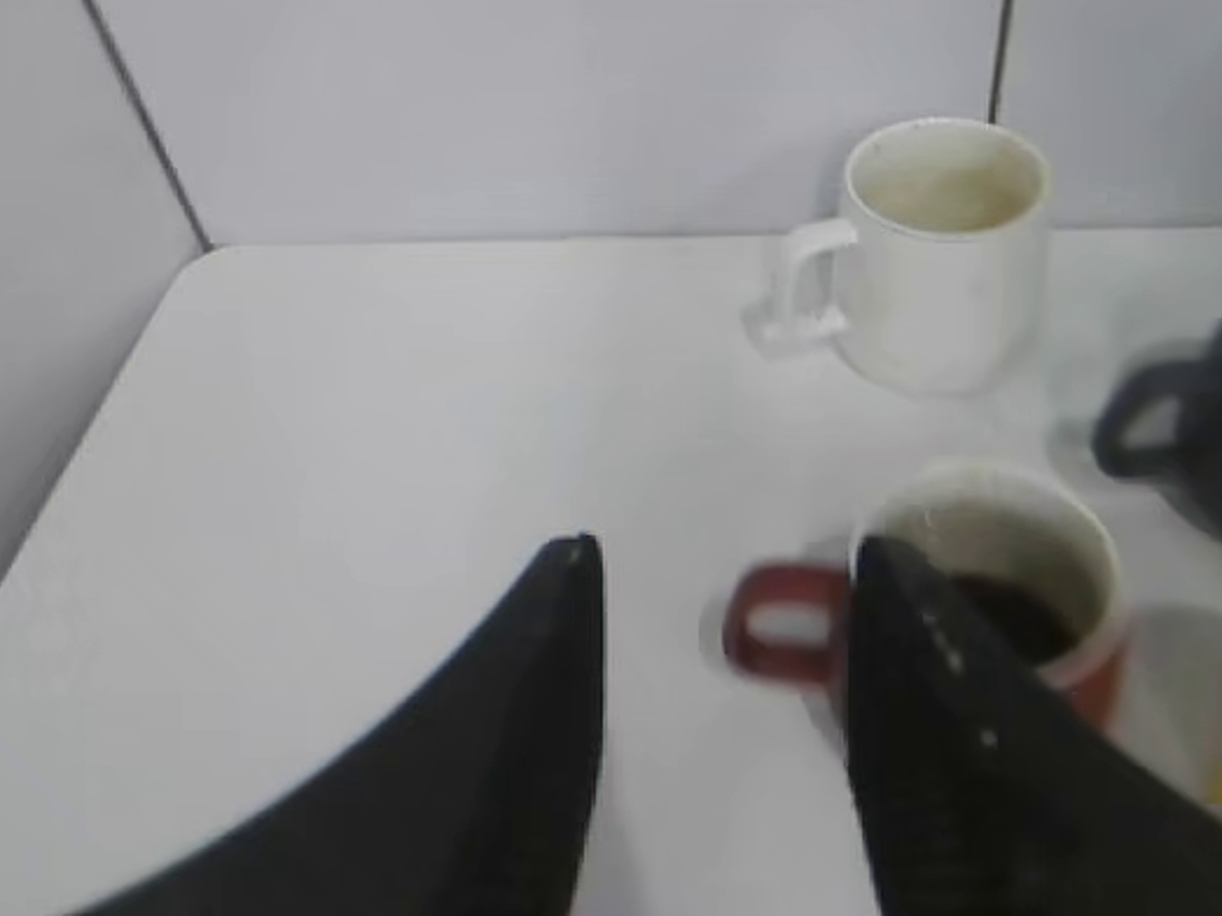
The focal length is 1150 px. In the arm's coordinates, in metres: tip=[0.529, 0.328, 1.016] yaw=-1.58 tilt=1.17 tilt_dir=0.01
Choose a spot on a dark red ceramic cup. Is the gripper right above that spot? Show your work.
Dark red ceramic cup: at (1008, 587)
Where the gripper would land: below the picture
Error right in the picture ~ 0.089 m
Error up in the picture ~ 0.143 m
Picture right, in the arm's axes = (cos(yaw), sin(yaw)) = (cos(-1.58), sin(-1.58)) = (-0.009, -1.000)
Picture up, in the arm's axes = (-sin(yaw), cos(yaw)) = (1.000, -0.009)
Move = error right * picture right + error up * picture up = 0.089 * (-0.009, -1.000) + 0.143 * (1.000, -0.009) = (0.142, -0.090) m
Goal = tip + move = (0.529, 0.328) + (0.142, -0.090) = (0.671, 0.238) m
Length of the move = sqrt(0.142**2 + (-0.090)**2) = 0.168 m
Lined up (within 0.02 m)? 0.168 >= 0.02, so no
